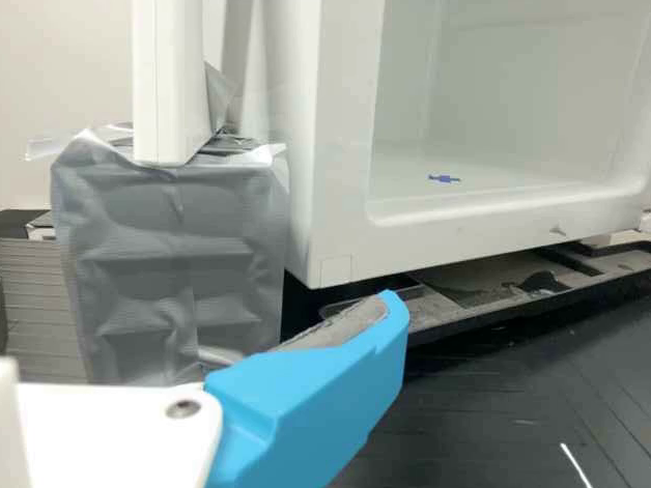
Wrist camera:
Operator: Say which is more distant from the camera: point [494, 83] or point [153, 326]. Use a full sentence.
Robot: Measured from the camera, the farther of point [494, 83] and point [153, 326] is point [494, 83].
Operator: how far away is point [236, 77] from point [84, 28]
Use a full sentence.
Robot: A straight line from point [84, 28] to point [236, 77] would be 0.616 m long.
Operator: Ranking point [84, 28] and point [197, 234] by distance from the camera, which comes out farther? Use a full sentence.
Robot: Depth comparison of point [84, 28] and point [197, 234]: the farther is point [84, 28].
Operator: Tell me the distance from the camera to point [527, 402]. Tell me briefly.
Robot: The distance between the lens and point [527, 402] is 0.216 m.
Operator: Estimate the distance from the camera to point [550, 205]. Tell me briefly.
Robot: The picture puts point [550, 205] at a depth of 0.300 m.
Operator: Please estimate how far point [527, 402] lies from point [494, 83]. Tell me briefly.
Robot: Going straight from point [527, 402] to point [494, 83] covers 0.305 m.
